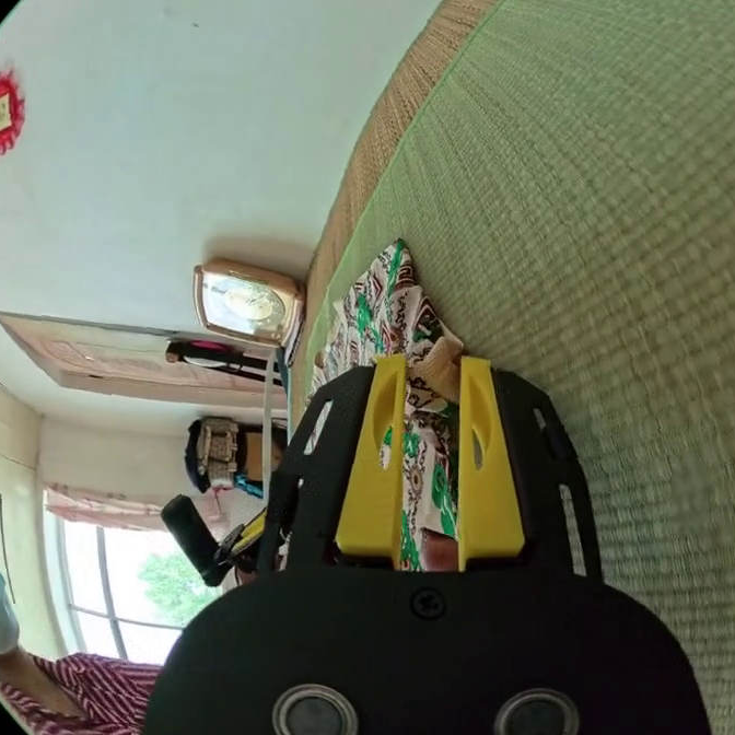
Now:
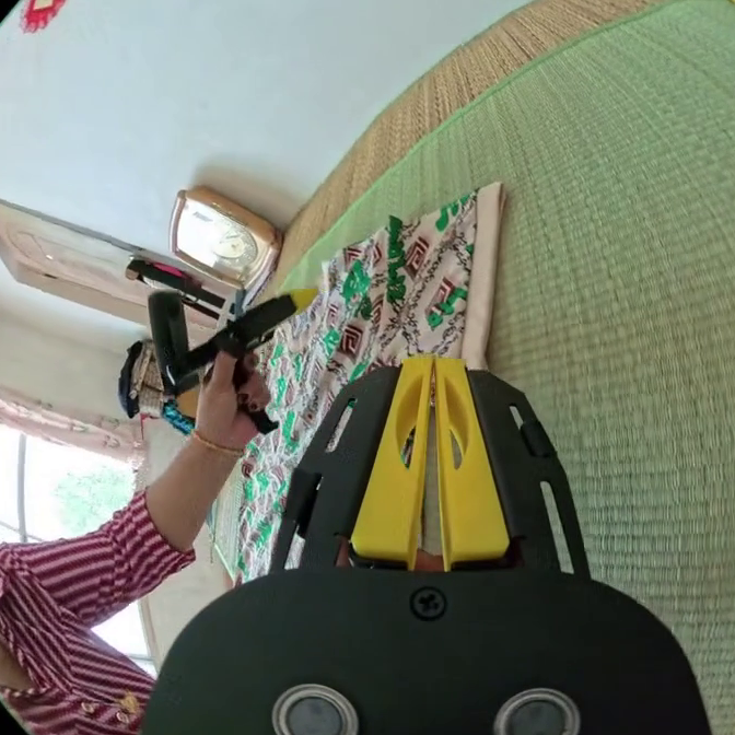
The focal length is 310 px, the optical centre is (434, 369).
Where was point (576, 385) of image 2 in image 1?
[640, 315]
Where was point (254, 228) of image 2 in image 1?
[275, 285]
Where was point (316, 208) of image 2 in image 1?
[326, 247]
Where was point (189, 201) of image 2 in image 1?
[207, 275]
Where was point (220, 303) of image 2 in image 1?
[263, 365]
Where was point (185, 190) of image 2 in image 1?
[200, 266]
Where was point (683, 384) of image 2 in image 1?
out of view
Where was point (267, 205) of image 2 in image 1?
[281, 260]
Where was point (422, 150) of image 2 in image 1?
[403, 151]
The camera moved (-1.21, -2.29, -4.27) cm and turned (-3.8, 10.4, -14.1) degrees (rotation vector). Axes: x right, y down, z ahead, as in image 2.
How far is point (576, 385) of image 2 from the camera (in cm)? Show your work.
Same point in image 1: (640, 315)
Lens distortion: too large to triangulate
Depth ≈ 18.4 cm
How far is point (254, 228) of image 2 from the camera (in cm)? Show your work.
Same point in image 1: (275, 285)
Lens distortion: too large to triangulate
Depth ≈ 87.6 cm
